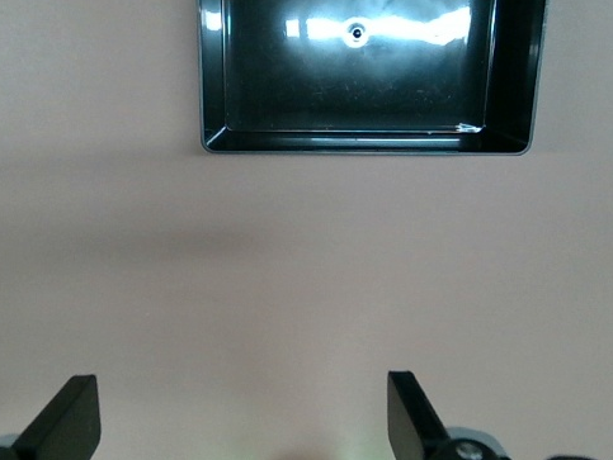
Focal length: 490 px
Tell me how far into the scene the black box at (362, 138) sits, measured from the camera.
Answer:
I'd estimate 564 millimeters.
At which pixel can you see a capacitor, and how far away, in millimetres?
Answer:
I can't spot any capacitor.
